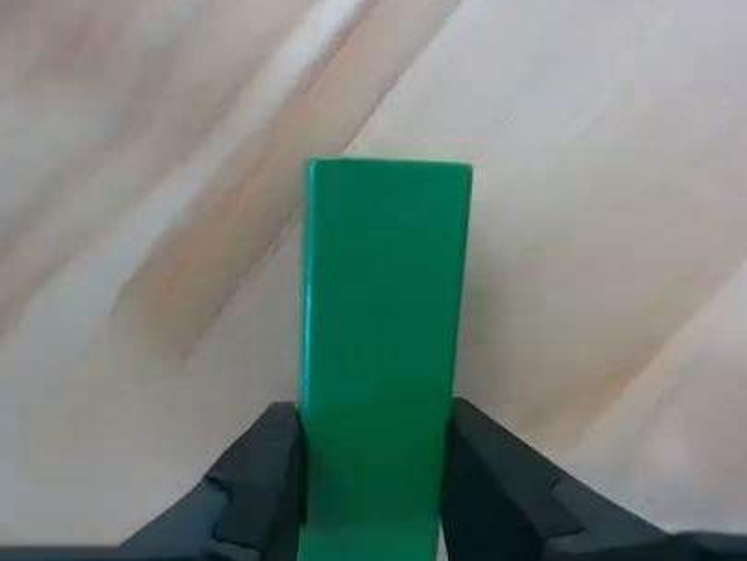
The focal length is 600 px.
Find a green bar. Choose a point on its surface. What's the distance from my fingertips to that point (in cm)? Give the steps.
Where the fingertips would meet: pixel (369, 433), depth ~ 11.0 cm
Green bar: pixel (386, 205), depth ~ 8.6 cm
Ahead = object depth - fingertip depth = 8.6 - 11.0 = -2.4 cm
Right of the fingertips ~ 0.0 cm
Down from the fingertips ~ -3.7 cm
Total distance = sqrt(ahead**2 + right**2 + down**2) = sqrt((-2.4)**2 + 0.0**2 + (-3.7)**2) = 4.4 cm
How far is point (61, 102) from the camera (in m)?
0.096
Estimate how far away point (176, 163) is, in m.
0.101
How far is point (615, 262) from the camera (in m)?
0.117
